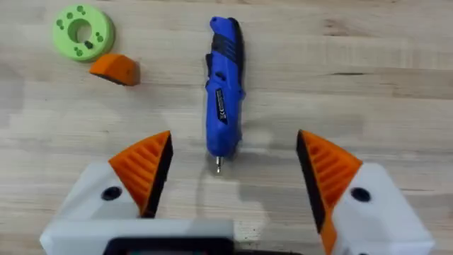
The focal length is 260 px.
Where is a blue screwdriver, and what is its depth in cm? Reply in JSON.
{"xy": [224, 88], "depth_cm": 36.4}
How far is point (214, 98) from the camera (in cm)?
36.4
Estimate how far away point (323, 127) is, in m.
0.40
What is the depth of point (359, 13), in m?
0.40
